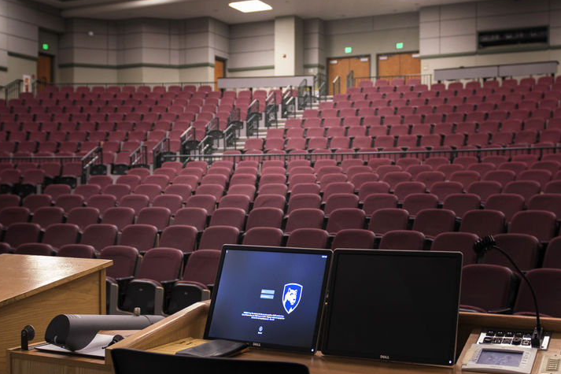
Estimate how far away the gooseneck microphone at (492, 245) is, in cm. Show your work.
Edge pixels: (480, 237), (543, 337)
Physical size parallel to the image plane ≈ 36.0 cm
Size in the image = √((543 − 480)² + (337 − 237)²) = 118 px
Focal length ≈ 610 px
Depth = focal length × physical size ÷ size in the image = 610 × 36.0 ÷ 118 = 186.1 cm
